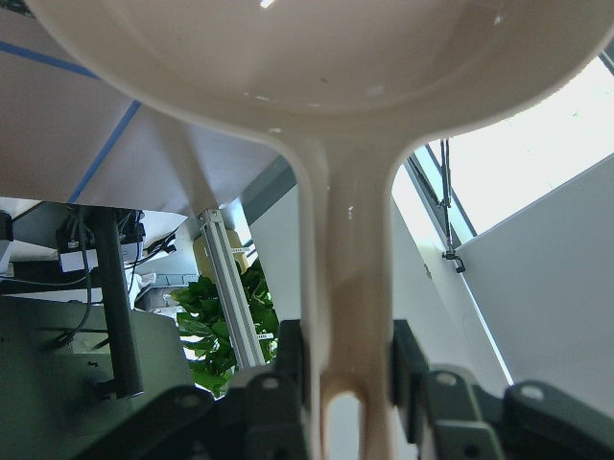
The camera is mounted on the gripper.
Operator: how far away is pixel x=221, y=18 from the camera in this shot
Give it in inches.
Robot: Approximately 7.0 inches
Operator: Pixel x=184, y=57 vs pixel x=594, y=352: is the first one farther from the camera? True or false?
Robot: False
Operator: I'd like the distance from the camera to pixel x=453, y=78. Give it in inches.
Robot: Approximately 7.6 inches
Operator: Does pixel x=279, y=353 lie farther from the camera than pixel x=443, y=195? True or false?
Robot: False
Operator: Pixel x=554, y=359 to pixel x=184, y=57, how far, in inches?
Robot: Approximately 64.7 inches
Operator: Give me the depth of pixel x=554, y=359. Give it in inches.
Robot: Approximately 58.7 inches
